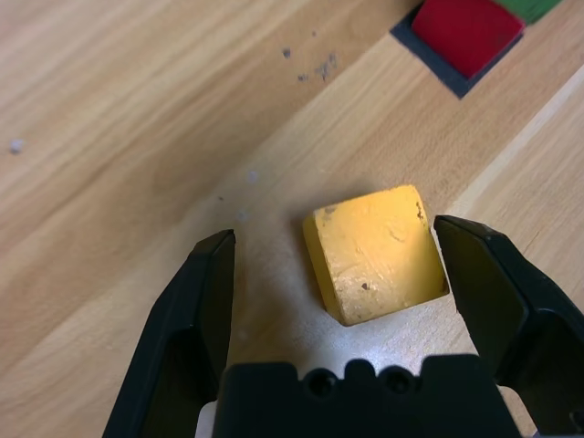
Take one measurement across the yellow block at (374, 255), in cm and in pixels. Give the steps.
Actual span ≈ 4.0 cm
Edge pixels: (357, 198), (391, 312)
Span in pixels = √((391 − 357)² + (312 − 198)²) = 119 px
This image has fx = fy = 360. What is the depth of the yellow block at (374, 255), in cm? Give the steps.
Depth = focal length × actual span / span in pixels = 360 × 4.0 / 119 = 12.1 cm
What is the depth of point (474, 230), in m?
0.103
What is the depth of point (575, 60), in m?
0.191
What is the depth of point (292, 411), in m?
0.056
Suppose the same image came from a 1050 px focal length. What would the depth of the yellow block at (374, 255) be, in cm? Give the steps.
Depth = focal length × actual span / span in pixels = 1050 × 4.0 / 119 = 35.3 cm
